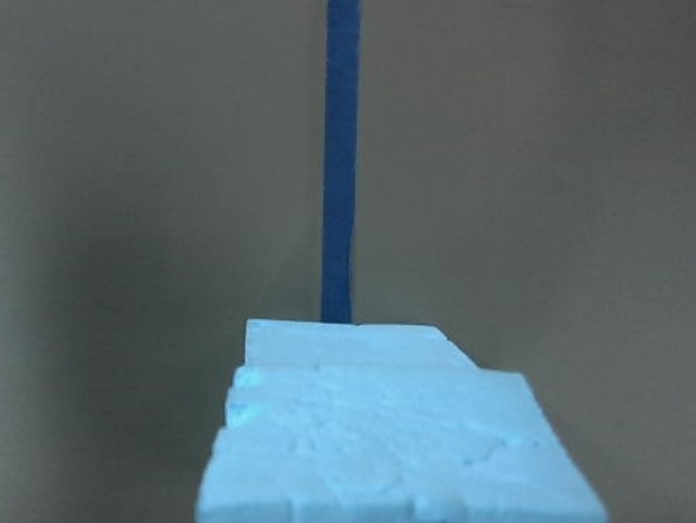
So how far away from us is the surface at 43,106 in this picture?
21.8 cm.
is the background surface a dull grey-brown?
Yes, the background is a dull grey-brown.
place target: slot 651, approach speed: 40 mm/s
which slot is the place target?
slot 651
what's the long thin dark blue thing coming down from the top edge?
It looks like a strip of blue tape.
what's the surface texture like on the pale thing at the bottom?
It's rough and uneven, with creases and small dents.
